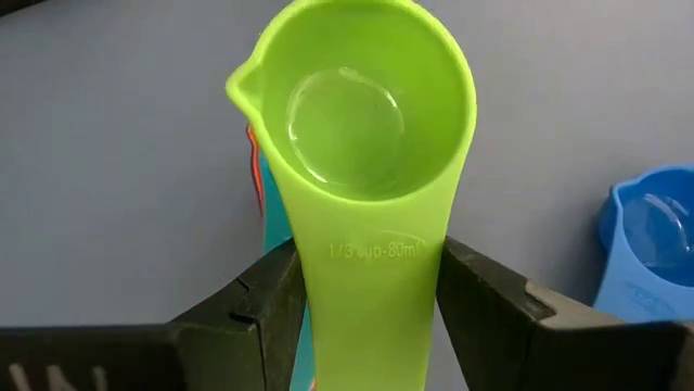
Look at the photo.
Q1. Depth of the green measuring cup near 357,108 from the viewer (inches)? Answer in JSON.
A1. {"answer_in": 4.1}

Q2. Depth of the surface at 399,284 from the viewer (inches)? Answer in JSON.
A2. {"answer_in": 3.8}

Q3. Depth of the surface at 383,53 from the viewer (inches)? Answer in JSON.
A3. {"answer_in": 3.8}

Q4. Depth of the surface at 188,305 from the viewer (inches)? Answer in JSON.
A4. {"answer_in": 7.7}

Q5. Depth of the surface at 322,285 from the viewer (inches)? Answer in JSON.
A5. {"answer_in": 3.7}

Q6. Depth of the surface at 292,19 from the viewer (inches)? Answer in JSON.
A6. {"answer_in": 3.4}

